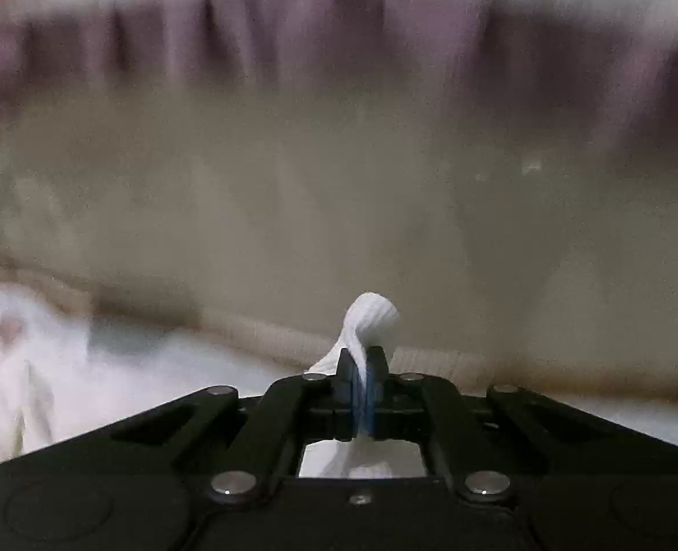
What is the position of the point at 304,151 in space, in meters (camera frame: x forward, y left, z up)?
(0.196, 0.016, 0.058)

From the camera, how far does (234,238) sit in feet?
0.776

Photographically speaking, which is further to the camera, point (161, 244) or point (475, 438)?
point (161, 244)

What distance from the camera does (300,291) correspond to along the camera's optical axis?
0.797 ft

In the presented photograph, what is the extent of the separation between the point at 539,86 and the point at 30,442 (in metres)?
0.401

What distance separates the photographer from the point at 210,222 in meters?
0.234

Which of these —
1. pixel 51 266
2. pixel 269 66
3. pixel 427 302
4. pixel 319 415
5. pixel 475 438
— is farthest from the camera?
pixel 51 266

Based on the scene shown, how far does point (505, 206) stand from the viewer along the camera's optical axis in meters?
0.184

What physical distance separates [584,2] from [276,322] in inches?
9.14

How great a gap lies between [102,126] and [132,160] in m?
0.029

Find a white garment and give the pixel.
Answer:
[369, 317]

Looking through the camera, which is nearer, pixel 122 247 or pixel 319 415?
pixel 319 415

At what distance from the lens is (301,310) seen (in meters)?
0.249

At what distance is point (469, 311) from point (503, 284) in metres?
0.025

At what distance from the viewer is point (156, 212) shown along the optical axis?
9.46 inches

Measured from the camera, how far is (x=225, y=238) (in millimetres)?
238

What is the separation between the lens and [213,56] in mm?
176

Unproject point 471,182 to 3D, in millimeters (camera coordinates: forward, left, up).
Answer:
(183, -59, 41)
